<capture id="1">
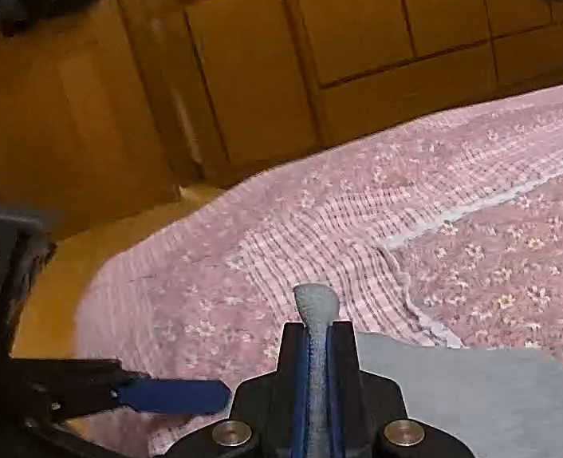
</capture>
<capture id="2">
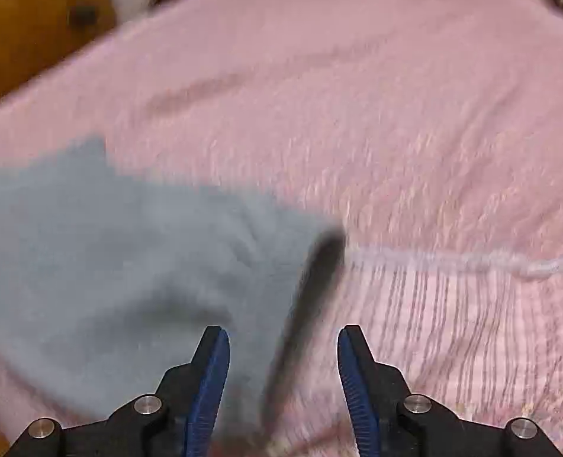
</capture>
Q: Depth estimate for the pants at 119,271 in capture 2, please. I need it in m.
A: 0.23 meters or so.
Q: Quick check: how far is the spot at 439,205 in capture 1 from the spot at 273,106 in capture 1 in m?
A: ~1.45 meters
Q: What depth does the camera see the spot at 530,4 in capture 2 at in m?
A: Somewhere near 0.80 meters.
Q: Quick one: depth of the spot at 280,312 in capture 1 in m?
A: Roughly 0.27 meters from the viewpoint.
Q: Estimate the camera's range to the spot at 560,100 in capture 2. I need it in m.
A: I'd say 0.32 meters.
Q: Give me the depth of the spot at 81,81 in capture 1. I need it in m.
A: Its depth is about 1.68 meters.
